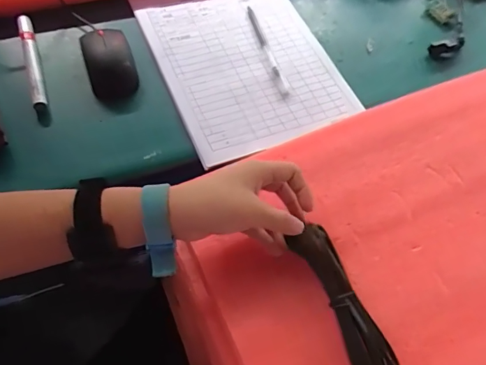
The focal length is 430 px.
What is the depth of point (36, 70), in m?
0.485
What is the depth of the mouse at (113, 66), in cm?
50.2
